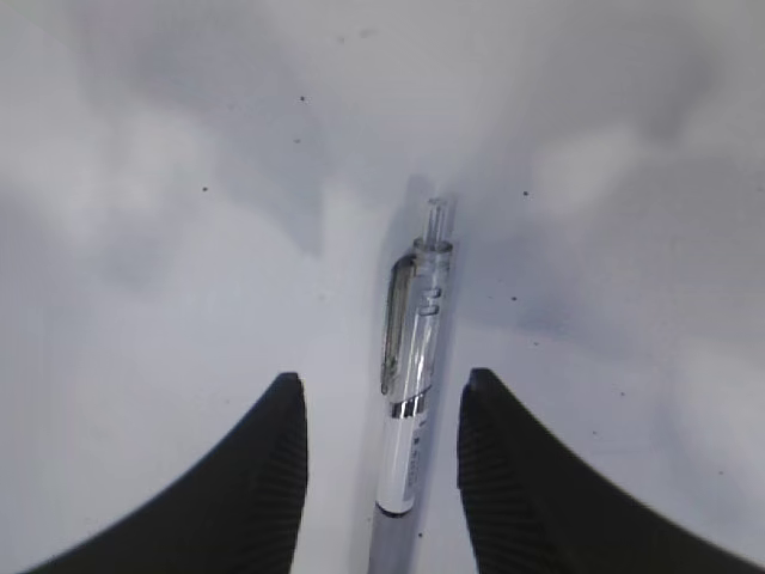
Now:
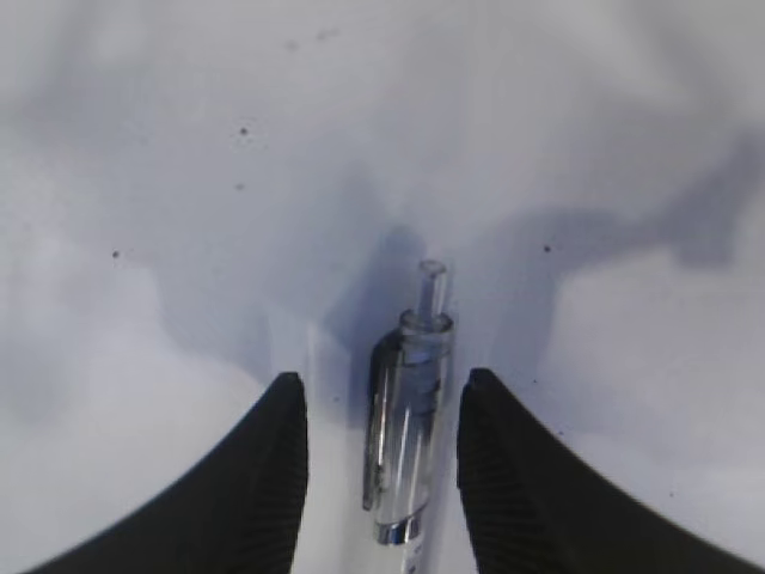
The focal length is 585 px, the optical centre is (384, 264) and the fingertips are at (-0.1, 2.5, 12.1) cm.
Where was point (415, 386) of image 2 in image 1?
[423, 293]
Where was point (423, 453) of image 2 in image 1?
[428, 346]
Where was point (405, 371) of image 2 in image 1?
[416, 280]
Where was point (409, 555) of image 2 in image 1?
[415, 427]
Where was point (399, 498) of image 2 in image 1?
[409, 380]
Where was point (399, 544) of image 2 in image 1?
[408, 417]
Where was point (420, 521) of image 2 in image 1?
[424, 400]
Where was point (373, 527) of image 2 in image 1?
[388, 406]
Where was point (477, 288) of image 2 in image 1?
[474, 209]
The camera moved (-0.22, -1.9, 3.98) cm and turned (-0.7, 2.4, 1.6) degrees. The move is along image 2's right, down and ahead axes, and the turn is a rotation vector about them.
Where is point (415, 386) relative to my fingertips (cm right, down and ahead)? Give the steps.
Match in image 1: (423, 293)
Lens distortion: small
With the camera's turn undone = (423, 293) rotated by (0.7, -2.4, -1.6) degrees = (399, 285)
Shift in y = 285 - 386 = -101 px
Pixels from centre = 285 - 264 = 21 px
Depth = (focal length × move down - pixels from centre × move ahead) / shift = (585 × (-1.9) - 21 × 3.98) / (-101) = (-1111.5 - 83.58) / (-101) = -1195.08 / (-101) = 11.8 cm
Right of the camera = (x - centre x) × depth / focal length = (415 - 384) × 11.8 / 585 = 0.6 cm
Down from the camera = (y - centre y) × depth / focal length = (386 - 264) × 11.8 / 585 = 2.5 cm
Offset = (right, down, depth) - fingertips = (0.6, 2.5, 11.8) - (-0.1, 2.5, 12.1) = (0.7, 0.0, -0.3) cm
If I closed now, would that point be between the fingertips? yes
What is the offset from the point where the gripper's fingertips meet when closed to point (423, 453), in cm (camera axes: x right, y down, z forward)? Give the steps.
Match in image 1: (428, 346)
Lens distortion: small
With the camera's turn undone = (428, 346) rotated by (0.7, -2.4, -1.6) degrees = (406, 338)
Shift in y = 338 - 453 = -115 px
Pixels from centre = 338 - 264 = 74 px
Depth = (focal length × move down - pixels from centre × move ahead) / shift = (585 × (-1.9) - 74 × 3.98) / (-115) = (-1111.5 - 294.52) / (-115) = -1406.02 / (-115) = 12.2 cm
Right of the camera = (x - centre x) × depth / focal length = (423 - 384) × 12.2 / 585 = 0.8 cm
Down from the camera = (y - centre y) × depth / focal length = (453 - 264) × 12.2 / 585 = 3.9 cm
Offset = (right, down, depth) - fingertips = (0.8, 3.9, 12.2) - (-0.1, 2.5, 12.1) = (0.9, 1.4, 0.1) cm
If I closed now, would that point be between the fingertips? maybe
